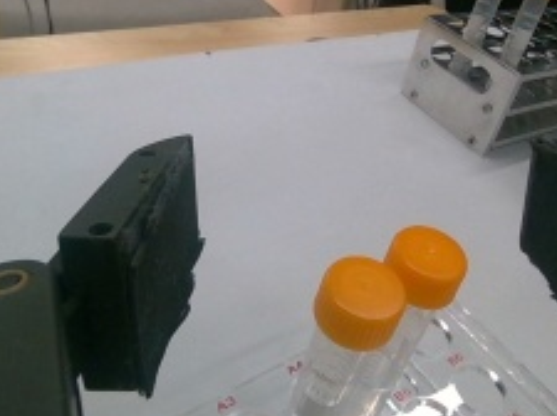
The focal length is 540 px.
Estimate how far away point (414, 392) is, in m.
0.168
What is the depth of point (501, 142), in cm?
42.2
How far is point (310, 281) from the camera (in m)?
0.290
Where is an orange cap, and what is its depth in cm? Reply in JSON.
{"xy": [360, 300], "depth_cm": 12.5}
